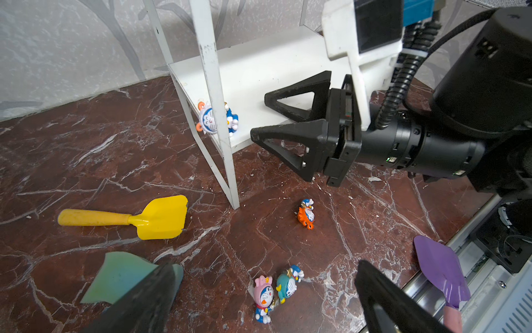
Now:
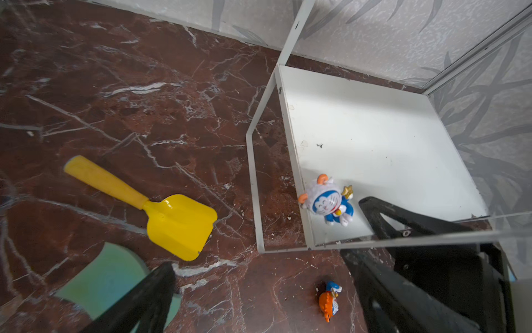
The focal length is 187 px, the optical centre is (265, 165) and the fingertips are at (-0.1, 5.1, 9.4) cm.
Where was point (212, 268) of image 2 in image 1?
[201, 238]
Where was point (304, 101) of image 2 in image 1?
[194, 75]
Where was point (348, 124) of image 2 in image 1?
[236, 73]
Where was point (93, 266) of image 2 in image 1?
[103, 273]
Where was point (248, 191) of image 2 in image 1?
[210, 172]
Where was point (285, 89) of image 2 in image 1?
[177, 76]
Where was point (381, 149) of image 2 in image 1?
[267, 76]
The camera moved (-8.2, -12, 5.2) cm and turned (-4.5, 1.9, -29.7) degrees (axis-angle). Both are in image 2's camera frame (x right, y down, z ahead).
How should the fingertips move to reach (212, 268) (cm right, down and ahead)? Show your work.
Match in image 1: (201, 238)
Lens distortion: small
With the camera's turn undone = (201, 238) rotated by (4.5, -1.9, 29.7) degrees = (171, 181)
Shift in y = 181 − 268 = -87 px
Pixels from centre = 181 − 165 = 16 px
Depth = (focal length × move down − pixels from centre × move ahead) / shift = (187 × (-12) − 16 × 5.2) / (-87) = (-2244 − 83.2) / (-87) = -2327.2 / (-87) = 26.7 cm
Right of the camera ≈ -7.5 cm
Down from the camera ≈ 13.8 cm
From the fingertips = (right, down, depth) − fingertips = (-7.5, 13.8, 26.7) − (-0.1, 5.1, 9.4) = (-7.4, 8.7, 17.3) cm
Between the fingers? no
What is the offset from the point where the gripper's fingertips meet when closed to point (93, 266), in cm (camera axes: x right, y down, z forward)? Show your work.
Match in image 1: (103, 273)
Lens distortion: small
With the camera's turn undone = (103, 273) rotated by (4.5, -1.9, 29.7) degrees = (67, 163)
Shift in y = 163 − 266 = -103 px
Pixels from centre = 163 − 165 = -2 px
Depth = (focal length × move down − pixels from centre × move ahead) / shift = (187 × (-12) − (-2) × 5.2) / (-103) = (-2244 − (-10.4)) / (-103) = -2233.6 / (-103) = 21.7 cm
Right of the camera ≈ -20.0 cm
Down from the camera ≈ 11.0 cm
From the fingertips = (right, down, depth) − fingertips = (-20.0, 11.0, 21.7) − (-0.1, 5.1, 9.4) = (-19.9, 5.9, 12.3) cm
Between the fingers? no
